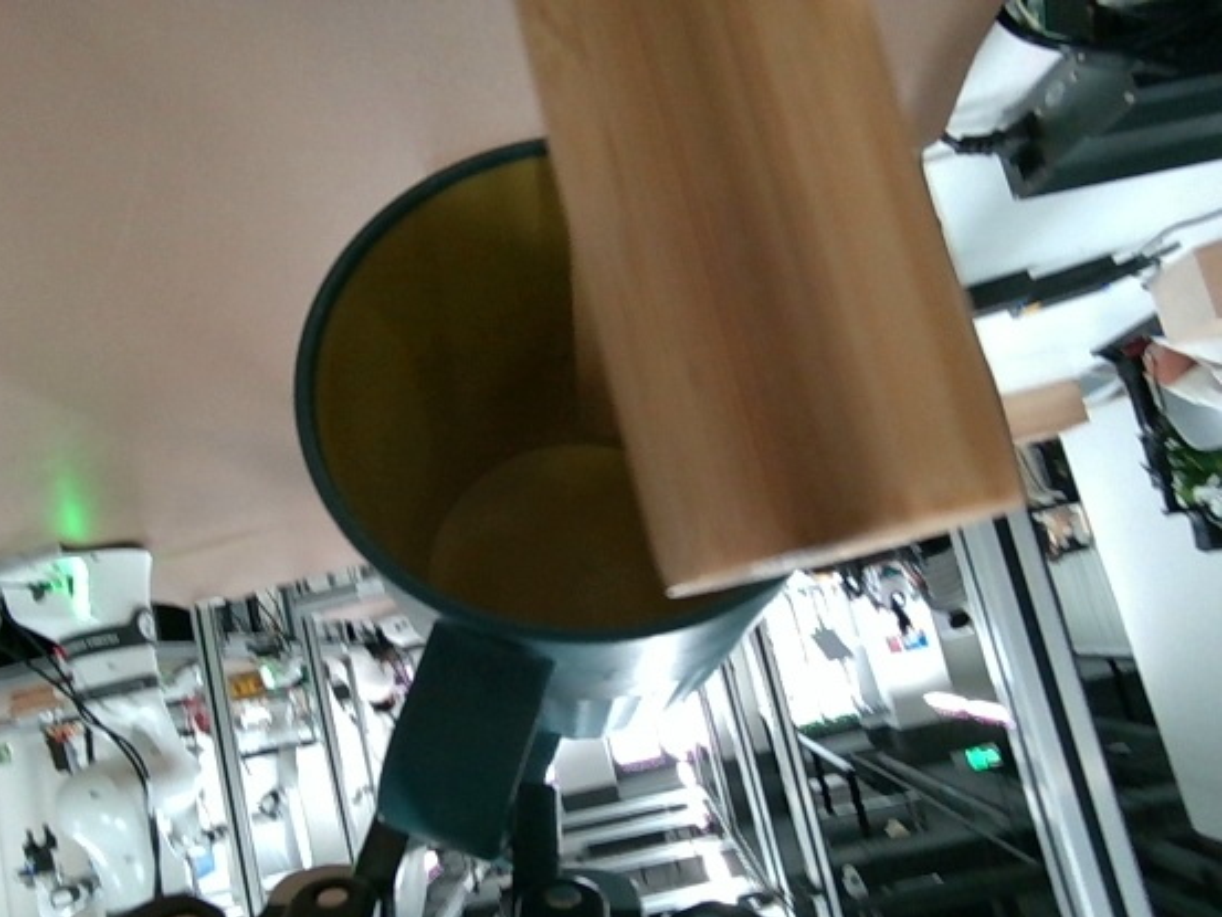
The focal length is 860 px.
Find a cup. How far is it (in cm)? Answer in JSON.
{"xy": [458, 465], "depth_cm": 19.2}
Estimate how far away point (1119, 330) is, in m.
1.374
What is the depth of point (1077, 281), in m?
1.004
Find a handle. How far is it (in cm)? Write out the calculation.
Pixel: (467, 730)
Edges: (437, 841), (509, 644)
Size in pixels = √((509 - 437)² + (841 - 644)²) = 210 px
Actual size ≈ 3.0 cm
Depth = focal length × actual size / size in pixels = 860 × 3.0 / 210 = 12.3 cm
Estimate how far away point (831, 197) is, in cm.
10.2
